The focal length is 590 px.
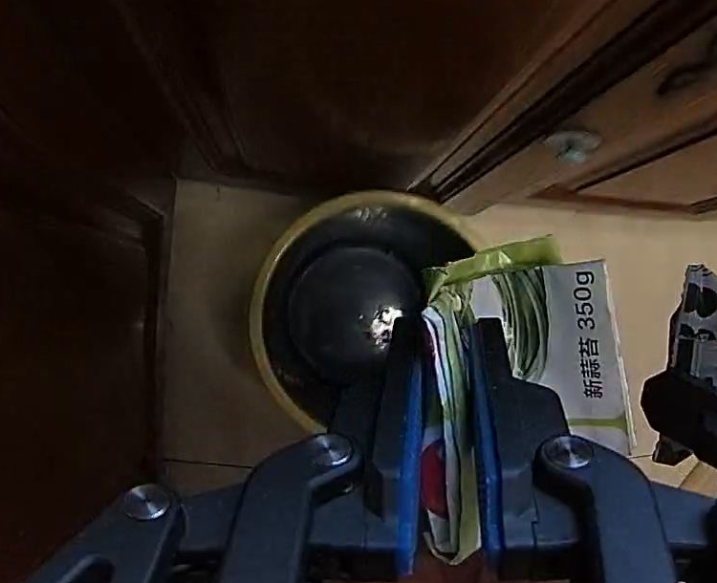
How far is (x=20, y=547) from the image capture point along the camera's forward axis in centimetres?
28.6

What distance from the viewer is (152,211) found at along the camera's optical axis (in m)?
0.593

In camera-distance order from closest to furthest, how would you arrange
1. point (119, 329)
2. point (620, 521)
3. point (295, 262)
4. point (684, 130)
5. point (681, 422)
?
point (620, 521), point (681, 422), point (684, 130), point (119, 329), point (295, 262)

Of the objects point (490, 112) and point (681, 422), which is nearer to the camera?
point (681, 422)

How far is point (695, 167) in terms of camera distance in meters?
0.481

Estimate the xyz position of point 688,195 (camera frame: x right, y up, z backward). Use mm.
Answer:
(390, 104, -614)

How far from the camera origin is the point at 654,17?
19.6cm

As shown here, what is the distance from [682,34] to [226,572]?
24.8 centimetres

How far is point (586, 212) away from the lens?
777mm

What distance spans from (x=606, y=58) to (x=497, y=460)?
0.231 m

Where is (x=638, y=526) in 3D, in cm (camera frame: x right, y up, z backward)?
(3.3, -3.0, -6.3)

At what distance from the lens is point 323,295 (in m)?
0.738

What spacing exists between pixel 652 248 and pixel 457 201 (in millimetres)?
377

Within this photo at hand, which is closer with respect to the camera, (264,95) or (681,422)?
(681,422)

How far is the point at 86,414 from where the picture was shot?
429 mm

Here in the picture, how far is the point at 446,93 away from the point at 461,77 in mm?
29

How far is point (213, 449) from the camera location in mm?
722

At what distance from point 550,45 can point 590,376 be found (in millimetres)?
184

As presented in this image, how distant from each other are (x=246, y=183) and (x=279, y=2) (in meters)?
0.467

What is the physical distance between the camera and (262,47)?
28.5 cm

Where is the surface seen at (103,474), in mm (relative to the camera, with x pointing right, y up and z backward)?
(-223, -165, -466)

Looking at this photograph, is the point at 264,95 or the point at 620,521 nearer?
the point at 620,521

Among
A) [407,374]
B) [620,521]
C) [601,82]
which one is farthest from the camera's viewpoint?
[601,82]
